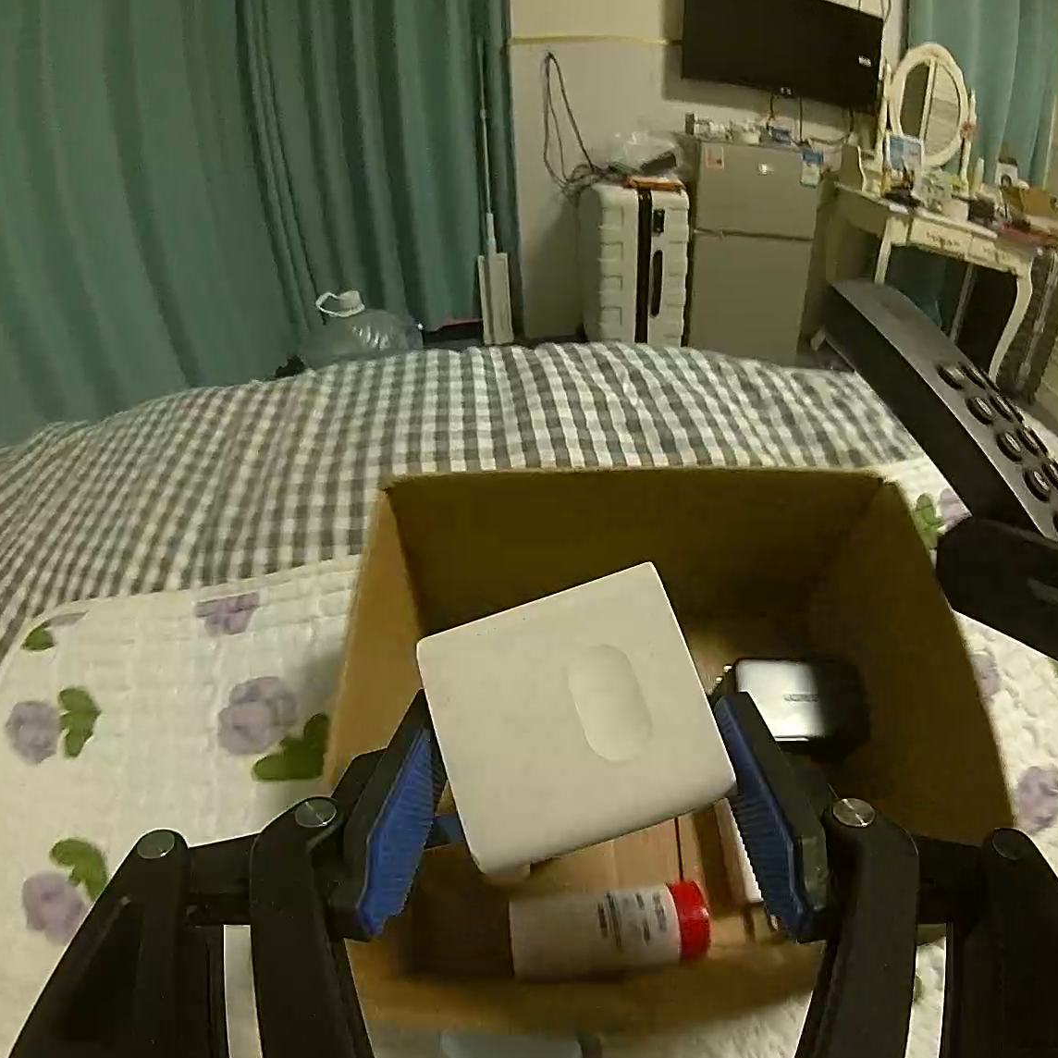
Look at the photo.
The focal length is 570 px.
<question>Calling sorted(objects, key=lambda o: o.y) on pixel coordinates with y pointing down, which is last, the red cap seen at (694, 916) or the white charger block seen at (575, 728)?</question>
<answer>The red cap</answer>
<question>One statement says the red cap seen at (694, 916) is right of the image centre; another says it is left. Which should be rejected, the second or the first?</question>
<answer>The second</answer>
